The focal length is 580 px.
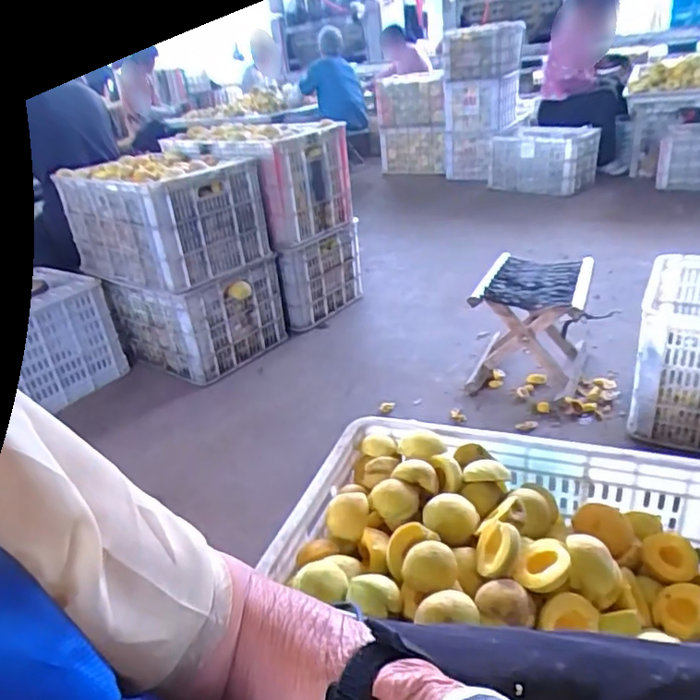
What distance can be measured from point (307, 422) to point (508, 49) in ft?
6.966

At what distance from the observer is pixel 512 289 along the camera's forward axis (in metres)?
1.338

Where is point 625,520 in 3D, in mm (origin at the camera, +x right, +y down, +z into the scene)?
(363, 224, 764)

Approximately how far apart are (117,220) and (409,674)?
1.370 meters

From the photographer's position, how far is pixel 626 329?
5.102ft

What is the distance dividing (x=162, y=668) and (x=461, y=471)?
56.6 centimetres

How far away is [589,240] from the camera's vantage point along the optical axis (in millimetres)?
2309

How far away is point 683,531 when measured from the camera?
0.786 meters

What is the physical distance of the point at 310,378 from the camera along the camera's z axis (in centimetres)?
150.9

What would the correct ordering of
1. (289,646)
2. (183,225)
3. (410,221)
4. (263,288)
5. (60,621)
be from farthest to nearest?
1. (410,221)
2. (263,288)
3. (183,225)
4. (289,646)
5. (60,621)

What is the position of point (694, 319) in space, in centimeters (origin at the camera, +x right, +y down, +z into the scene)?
(63.6, -5.5, 107.0)

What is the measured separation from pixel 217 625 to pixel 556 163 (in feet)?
8.925

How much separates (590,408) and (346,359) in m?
0.614

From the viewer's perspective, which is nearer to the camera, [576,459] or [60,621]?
[60,621]

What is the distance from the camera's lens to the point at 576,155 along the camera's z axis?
2.587 metres

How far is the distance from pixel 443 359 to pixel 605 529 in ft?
2.704

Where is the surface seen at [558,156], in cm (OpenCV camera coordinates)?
(93.8, -87.2, 261.6)

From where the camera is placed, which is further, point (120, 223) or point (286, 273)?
point (286, 273)

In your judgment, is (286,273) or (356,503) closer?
(356,503)

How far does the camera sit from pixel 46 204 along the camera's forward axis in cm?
183.8

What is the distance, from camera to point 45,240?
1.837 meters

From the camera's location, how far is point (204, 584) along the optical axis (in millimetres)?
291

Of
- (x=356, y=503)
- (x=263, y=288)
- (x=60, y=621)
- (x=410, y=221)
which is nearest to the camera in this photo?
(x=60, y=621)
